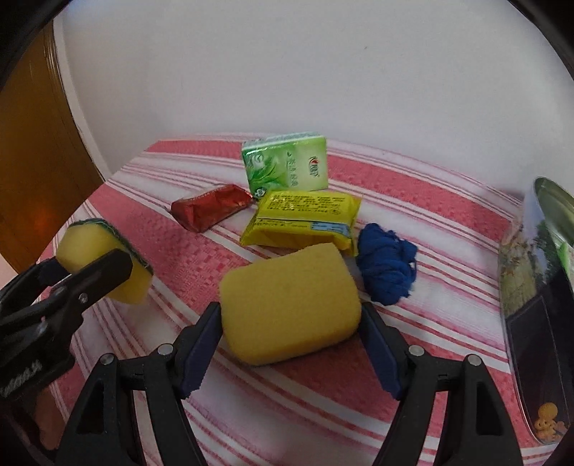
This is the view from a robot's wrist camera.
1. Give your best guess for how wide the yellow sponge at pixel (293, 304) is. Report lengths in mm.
Probably around 68 millimetres.
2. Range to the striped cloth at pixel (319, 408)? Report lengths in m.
Looks like 0.092 metres.
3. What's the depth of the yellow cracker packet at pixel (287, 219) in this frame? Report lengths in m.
About 0.148 metres from the camera.
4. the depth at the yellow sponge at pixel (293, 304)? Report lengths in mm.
Estimated at 102 millimetres.
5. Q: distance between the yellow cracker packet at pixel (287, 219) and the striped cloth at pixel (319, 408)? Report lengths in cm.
Straight line: 11.8 centimetres.
